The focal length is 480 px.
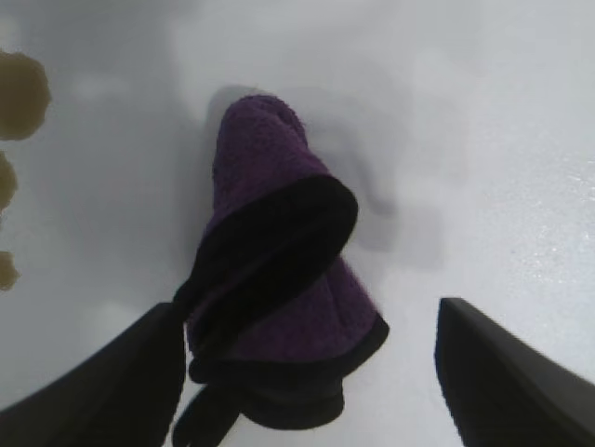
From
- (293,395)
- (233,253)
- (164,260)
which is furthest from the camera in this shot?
(164,260)

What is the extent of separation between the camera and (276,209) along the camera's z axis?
128 millimetres

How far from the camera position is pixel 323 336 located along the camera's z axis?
0.149 metres

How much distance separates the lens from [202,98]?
17.0 cm

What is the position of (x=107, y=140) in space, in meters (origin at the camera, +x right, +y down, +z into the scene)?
(-0.070, -0.027, 0.175)

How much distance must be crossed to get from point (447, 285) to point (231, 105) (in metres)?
0.098

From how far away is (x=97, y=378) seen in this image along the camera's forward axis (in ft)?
0.273

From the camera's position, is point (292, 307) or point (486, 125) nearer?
point (292, 307)

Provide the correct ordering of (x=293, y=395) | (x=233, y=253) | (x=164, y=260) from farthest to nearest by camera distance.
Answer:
(x=164, y=260)
(x=293, y=395)
(x=233, y=253)

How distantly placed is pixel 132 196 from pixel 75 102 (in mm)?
39

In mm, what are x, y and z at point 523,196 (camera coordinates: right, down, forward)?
(78, -6, 167)

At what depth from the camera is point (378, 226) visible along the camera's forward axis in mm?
172

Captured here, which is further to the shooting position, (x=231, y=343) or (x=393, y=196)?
(x=393, y=196)

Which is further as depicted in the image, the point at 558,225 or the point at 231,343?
the point at 558,225

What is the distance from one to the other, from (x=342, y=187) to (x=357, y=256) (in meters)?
0.053

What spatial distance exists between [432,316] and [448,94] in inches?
3.11

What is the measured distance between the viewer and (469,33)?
16.2 centimetres

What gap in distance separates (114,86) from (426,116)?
11.1 cm

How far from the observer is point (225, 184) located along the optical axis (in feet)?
0.463

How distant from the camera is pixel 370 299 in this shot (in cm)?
17.5

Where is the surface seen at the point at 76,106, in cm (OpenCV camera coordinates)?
(-8.1, -3.8, 17.4)

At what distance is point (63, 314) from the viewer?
0.606ft

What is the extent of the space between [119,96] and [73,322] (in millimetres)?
88
